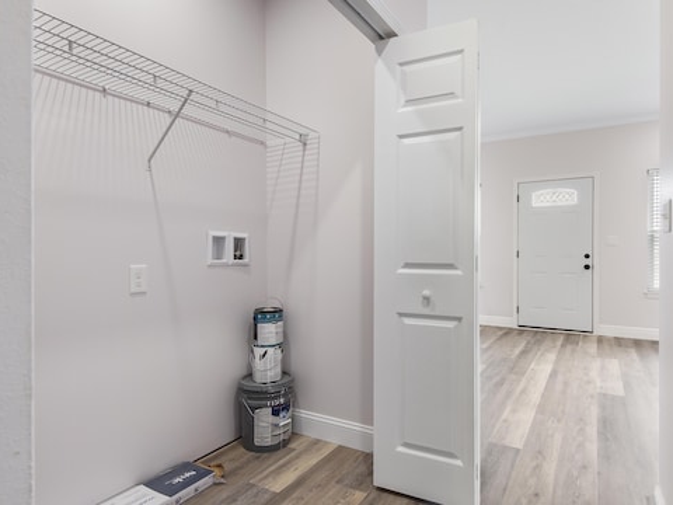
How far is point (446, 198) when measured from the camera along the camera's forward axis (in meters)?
1.77

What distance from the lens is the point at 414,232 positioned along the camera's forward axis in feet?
6.02

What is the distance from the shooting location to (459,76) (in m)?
1.72

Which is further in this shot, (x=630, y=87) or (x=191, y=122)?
(x=630, y=87)

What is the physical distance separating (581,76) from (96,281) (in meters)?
4.19

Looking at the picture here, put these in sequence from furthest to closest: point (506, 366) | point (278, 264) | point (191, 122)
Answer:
1. point (506, 366)
2. point (278, 264)
3. point (191, 122)

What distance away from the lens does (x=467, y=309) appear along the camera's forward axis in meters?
1.72

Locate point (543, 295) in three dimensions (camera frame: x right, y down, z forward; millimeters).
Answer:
(2791, 576, 5407)

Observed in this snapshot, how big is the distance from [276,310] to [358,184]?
0.86m

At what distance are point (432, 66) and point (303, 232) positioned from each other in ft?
3.76

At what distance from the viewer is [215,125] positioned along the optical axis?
223cm

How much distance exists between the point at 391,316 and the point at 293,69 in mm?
1596

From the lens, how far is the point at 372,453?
2212 mm

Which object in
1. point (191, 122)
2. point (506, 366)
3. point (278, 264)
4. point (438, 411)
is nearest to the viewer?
point (438, 411)

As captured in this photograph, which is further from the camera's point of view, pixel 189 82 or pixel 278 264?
pixel 278 264

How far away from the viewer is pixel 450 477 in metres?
1.74

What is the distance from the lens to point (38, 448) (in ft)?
5.10

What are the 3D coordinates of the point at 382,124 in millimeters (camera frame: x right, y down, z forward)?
(215, -594, 1900)

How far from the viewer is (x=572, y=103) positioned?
4354mm

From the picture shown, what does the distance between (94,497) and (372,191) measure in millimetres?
1848

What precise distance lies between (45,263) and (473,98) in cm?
178

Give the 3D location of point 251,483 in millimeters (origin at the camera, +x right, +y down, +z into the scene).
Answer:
(-396, 1089, 1965)
